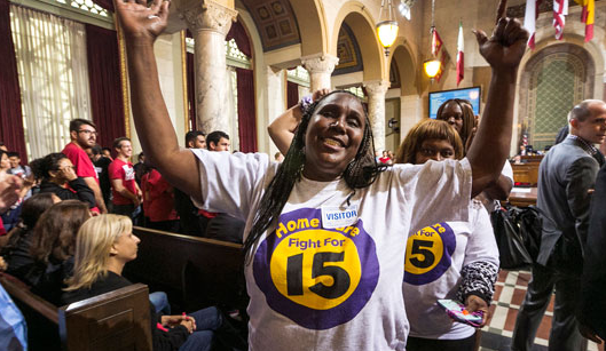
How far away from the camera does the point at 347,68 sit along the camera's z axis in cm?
1094

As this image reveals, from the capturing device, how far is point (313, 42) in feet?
24.4

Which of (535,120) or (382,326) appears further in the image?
(535,120)

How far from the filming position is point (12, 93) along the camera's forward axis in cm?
544

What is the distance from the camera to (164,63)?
7.06m

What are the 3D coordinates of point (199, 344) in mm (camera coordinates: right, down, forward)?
(-591, 973, 1775)

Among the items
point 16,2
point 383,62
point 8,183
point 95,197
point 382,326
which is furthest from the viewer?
point 383,62

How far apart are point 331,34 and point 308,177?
7.47 metres

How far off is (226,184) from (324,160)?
0.31 meters

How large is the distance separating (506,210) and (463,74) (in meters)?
10.0

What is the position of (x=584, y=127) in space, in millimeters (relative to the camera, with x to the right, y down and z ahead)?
(1911, -327, 2025)

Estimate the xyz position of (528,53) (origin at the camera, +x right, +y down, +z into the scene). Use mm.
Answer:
(7638, -4149, 10060)

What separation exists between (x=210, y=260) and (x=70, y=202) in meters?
0.93

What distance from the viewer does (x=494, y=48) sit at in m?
0.81

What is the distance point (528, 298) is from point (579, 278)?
1.08 ft

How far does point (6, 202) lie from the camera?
108 centimetres

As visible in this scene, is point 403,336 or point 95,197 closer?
point 403,336

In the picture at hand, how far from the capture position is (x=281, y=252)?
852 mm

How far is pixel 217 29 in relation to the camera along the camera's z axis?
484 centimetres

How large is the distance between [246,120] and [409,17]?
759 centimetres

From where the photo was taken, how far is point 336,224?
0.88 metres

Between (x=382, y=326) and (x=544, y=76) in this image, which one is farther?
(x=544, y=76)

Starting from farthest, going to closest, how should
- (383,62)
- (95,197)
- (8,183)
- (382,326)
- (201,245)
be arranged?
(383,62) → (95,197) → (201,245) → (8,183) → (382,326)
